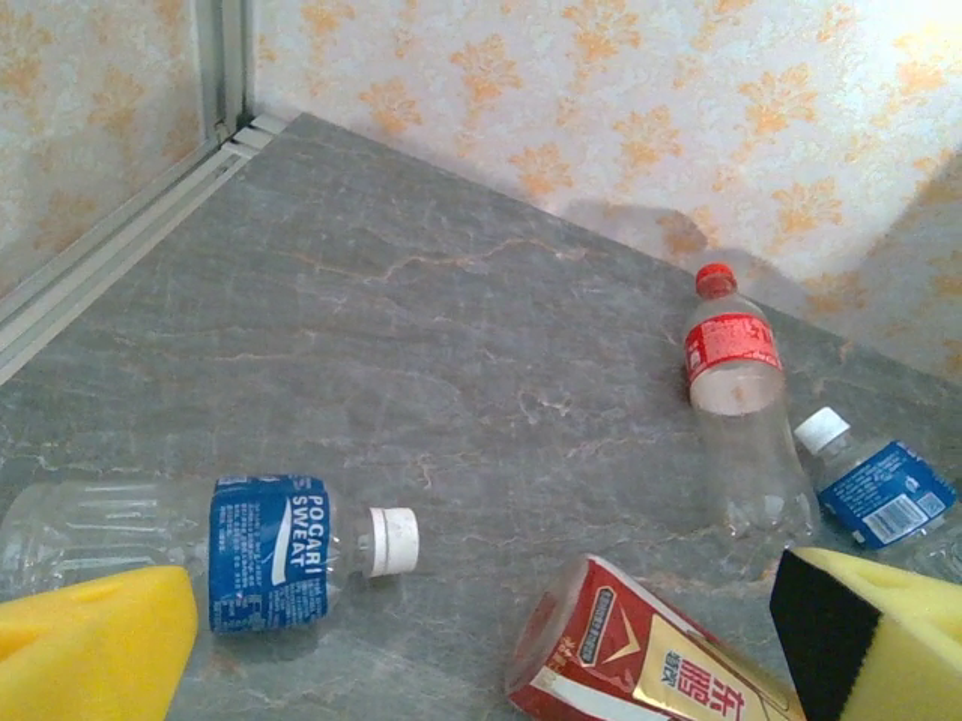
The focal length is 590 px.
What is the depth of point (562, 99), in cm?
47.5
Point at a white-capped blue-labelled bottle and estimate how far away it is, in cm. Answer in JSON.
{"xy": [896, 506], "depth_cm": 36.2}
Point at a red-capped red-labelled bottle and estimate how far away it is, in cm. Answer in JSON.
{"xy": [759, 484], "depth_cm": 34.3}
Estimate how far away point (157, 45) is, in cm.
44.1
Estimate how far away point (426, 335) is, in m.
0.411
